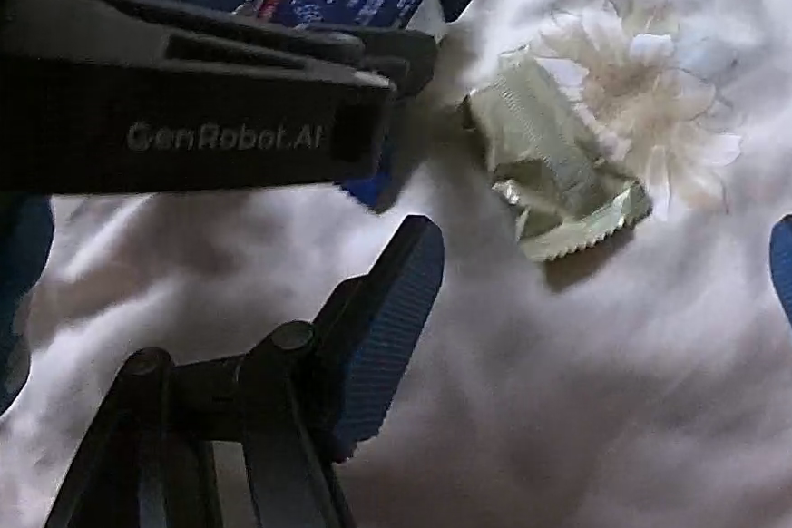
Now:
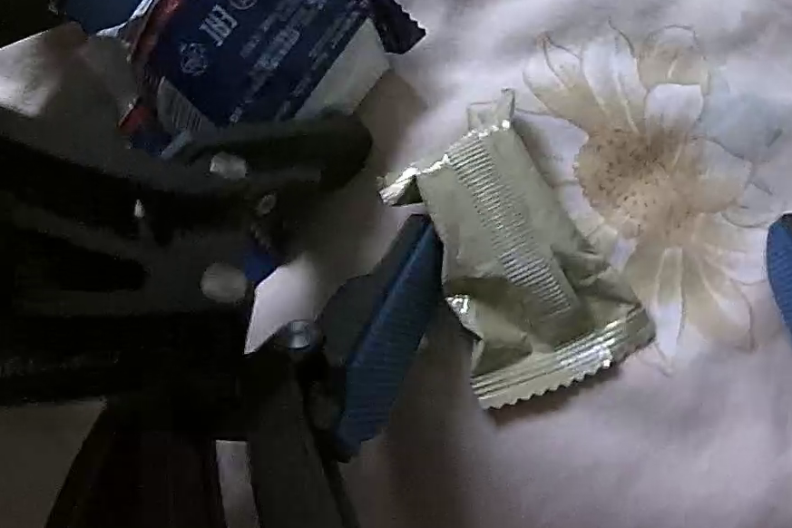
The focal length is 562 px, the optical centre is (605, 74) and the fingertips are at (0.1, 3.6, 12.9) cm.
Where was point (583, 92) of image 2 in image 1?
[583, 41]
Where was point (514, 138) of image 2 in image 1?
[536, 69]
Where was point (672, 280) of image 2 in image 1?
[660, 168]
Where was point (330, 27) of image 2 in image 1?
out of view
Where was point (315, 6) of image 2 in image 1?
out of view
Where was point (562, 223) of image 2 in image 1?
[575, 120]
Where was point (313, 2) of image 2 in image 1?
out of view
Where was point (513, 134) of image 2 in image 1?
[535, 67]
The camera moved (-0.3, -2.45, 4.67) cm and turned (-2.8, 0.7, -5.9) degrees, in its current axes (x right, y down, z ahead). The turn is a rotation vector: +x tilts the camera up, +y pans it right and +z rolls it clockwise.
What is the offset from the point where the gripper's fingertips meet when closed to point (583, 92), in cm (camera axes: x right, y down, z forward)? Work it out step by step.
Match in image 1: (583, 41)
Lens distortion: small
Without the rotation = (583, 41) rotated by (2.8, -0.7, 5.9) degrees = (581, 11)
Shift in y = 11 − 92 = -81 px
Pixels from centre = 11 − 74 = -63 px
Depth = (focal length × move down − pixels from centre × move ahead) ÷ shift = (562 × (-2.45) − (-63) × 4.67) ÷ (-81) = (-1376.9 − (-294.21)) ÷ (-81) = -1082.69 ÷ (-81) = 13.4 cm
Right of the camera = (x − centre x) × depth ÷ focal length = (583 − 605) × 13.4 ÷ 562 = -0.5 cm
Down from the camera = (y − centre y) × depth ÷ focal length = (92 − 74) × 13.4 ÷ 562 = 0.4 cm
Offset = (right, down, depth) − fingertips = (-0.5, 0.4, 13.4) − (0.1, 3.6, 12.9) = (-0.6, -3.2, 0.5) cm
Between the fingers? no
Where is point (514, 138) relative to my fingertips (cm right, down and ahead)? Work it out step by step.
Match in image 1: (536, 69)
Lens distortion: small
Without the rotation = (536, 69) rotated by (2.8, -0.7, 5.9) degrees = (531, 34)
Shift in y = 34 − 138 = -104 px
Pixels from centre = 34 − 74 = -40 px
Depth = (focal length × move down − pixels from centre × move ahead) ÷ shift = (562 × (-2.45) − (-40) × 4.67) ÷ (-104) = (-1376.9 − (-186.8)) ÷ (-104) = -1190.1 ÷ (-104) = 11.4 cm
Right of the camera = (x − centre x) × depth ÷ focal length = (514 − 605) × 11.4 ÷ 562 = -1.8 cm
Down from the camera = (y − centre y) × depth ÷ focal length = (138 − 74) × 11.4 ÷ 562 = 1.3 cm
Offset = (right, down, depth) − fingertips = (-1.8, 1.3, 11.4) − (0.1, 3.6, 12.9) = (-1.9, -2.3, -1.5) cm
Between the fingers? no
